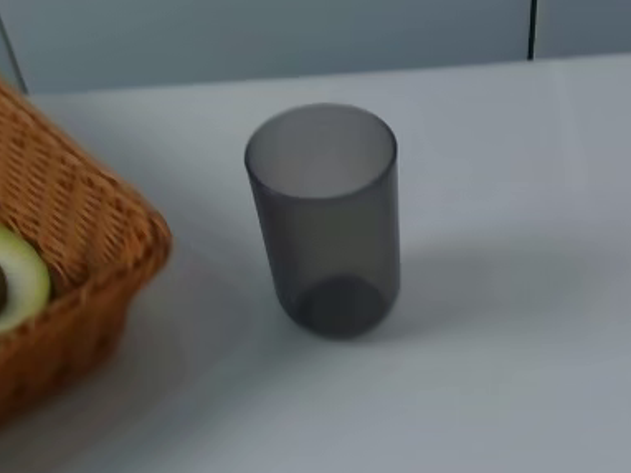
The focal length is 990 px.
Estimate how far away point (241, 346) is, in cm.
50.9
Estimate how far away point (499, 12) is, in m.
0.72
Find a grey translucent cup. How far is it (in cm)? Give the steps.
Position in the image: (322, 161)
Edge pixels: (320, 104), (325, 336)
Size in pixels = sqrt((325 - 320)^2 + (336 - 104)^2) = 232 px
Real size ≈ 11.3 cm
Depth = focal length * real size / size in pixels = 990 * 11.3 / 232 = 48.2 cm
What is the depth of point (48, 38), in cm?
73.6
